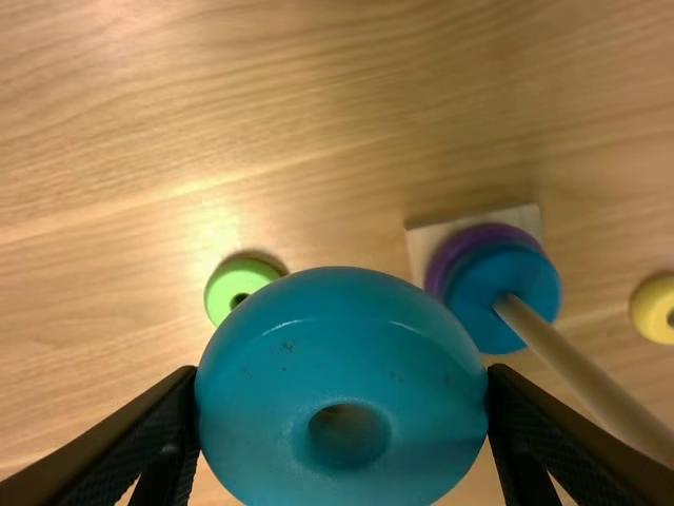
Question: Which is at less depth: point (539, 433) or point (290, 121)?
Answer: Point (539, 433).

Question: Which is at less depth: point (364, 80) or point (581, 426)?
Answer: Point (581, 426).

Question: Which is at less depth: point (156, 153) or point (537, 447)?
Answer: Point (537, 447).

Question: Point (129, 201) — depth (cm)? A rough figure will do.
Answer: Around 25 cm.

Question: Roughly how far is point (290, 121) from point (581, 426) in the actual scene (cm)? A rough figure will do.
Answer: Around 22 cm.

